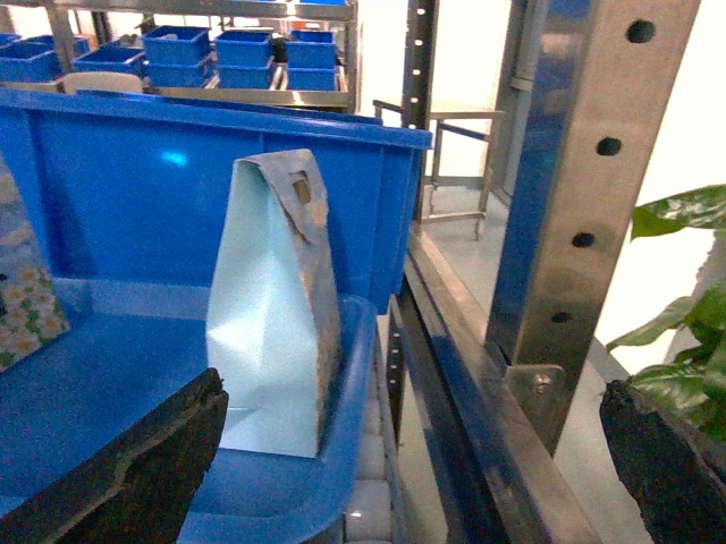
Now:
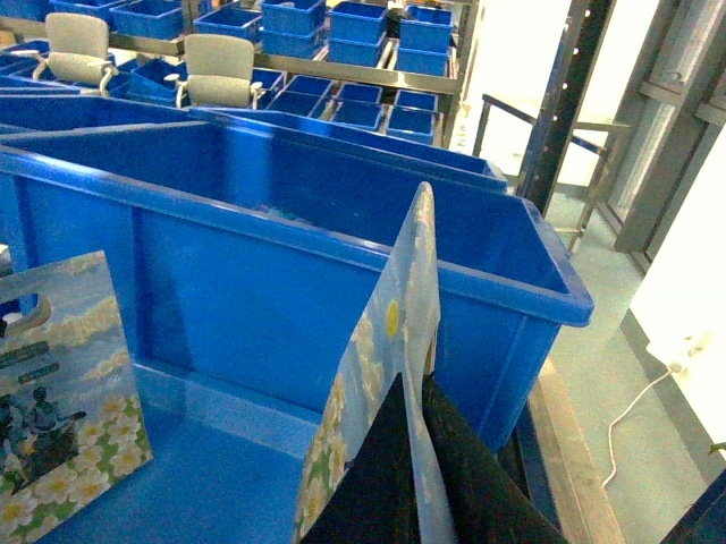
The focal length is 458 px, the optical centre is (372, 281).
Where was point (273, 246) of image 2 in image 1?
[162, 128]
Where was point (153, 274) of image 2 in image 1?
[53, 181]
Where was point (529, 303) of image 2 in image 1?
[378, 135]
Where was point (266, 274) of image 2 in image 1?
[159, 158]
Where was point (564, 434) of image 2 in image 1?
[447, 283]
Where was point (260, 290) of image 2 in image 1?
[156, 175]
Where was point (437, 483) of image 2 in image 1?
on the gripper
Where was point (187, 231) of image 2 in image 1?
[80, 129]
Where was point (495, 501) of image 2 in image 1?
on the gripper
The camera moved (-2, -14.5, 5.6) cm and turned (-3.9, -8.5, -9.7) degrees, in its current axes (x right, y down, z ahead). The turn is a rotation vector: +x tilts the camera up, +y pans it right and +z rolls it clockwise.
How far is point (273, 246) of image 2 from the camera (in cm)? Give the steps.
Match in image 1: (162, 128)
Lens distortion: small
With the camera's turn undone = (162, 128) rotated by (3.9, 8.5, 9.7) degrees = (265, 74)
Disparity in y = 74 - 246 = -172 px
Pixels from centre = 74 - 281 = -207 px
Depth = (focal length * move down - pixels from centre * move ahead) / disparity = (458 * (-14.5) - (-207) * 5.6) / (-172) = (-6641 - (-1159.2)) / (-172) = -5481.8 / (-172) = 31.9 cm
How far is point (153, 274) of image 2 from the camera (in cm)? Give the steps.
Match in image 1: (53, 181)
Lens distortion: small
With the camera's turn undone = (53, 181) rotated by (3.9, 8.5, 9.7) degrees = (162, 114)
Disparity in y = 114 - 274 = -160 px
Pixels from centre = 114 - 281 = -167 px
Depth = (focal length * move down - pixels from centre * move ahead) / disparity = (458 * (-14.5) - (-167) * 5.6) / (-160) = (-6641 - (-935.2)) / (-160) = -5705.8 / (-160) = 35.7 cm
